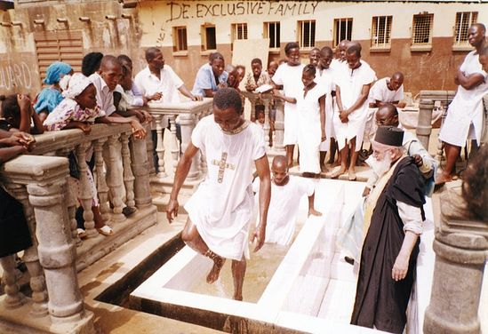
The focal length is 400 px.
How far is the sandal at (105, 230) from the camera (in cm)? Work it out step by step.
Opposite edges: (98, 230), (112, 230)
Physical size ≈ 14.6 cm
Size in pixels = 112 - 98 = 14 px
Depth = focal length · physical size / size in pixels = 400 · 14.6 / 14 = 417.1 cm
